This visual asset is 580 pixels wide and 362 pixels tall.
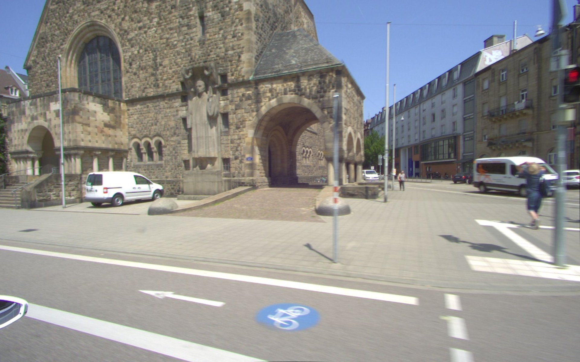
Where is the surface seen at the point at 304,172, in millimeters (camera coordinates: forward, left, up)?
(30786, -1464, 1406)

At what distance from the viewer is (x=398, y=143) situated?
75418mm

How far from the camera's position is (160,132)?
20.5 metres

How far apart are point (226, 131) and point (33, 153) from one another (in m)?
14.1

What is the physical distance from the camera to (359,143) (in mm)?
20773

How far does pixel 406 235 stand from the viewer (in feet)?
24.7

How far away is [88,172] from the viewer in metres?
19.1

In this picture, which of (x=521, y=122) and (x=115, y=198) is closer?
(x=115, y=198)

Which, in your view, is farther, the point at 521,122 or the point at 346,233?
the point at 521,122

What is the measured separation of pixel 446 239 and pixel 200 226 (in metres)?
6.93

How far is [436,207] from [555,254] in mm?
6271

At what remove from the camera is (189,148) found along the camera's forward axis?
19.6 metres

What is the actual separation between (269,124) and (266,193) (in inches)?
201

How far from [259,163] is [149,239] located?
11.1 metres

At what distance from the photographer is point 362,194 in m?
15.2

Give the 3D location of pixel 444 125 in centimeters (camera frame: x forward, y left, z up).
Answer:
(5432, -2820, 1085)

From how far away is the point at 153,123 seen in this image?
20.6 m

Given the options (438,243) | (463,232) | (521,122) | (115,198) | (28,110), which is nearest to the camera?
(438,243)

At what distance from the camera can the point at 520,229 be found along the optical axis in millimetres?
8155

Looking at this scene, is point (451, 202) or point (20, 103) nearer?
point (451, 202)

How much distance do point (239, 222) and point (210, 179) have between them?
9.09 meters

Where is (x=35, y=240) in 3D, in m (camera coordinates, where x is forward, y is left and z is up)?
(8.06, 6.93, -1.41)

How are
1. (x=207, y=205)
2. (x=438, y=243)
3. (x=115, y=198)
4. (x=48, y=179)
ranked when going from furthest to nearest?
(x=48, y=179), (x=115, y=198), (x=207, y=205), (x=438, y=243)
